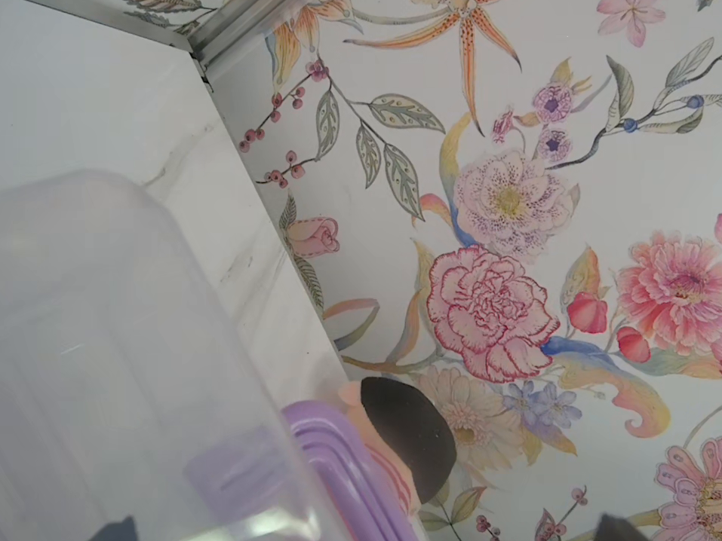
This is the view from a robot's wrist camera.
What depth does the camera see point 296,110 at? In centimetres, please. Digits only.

61.2

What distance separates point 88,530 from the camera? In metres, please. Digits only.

0.270

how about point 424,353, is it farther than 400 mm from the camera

Yes.

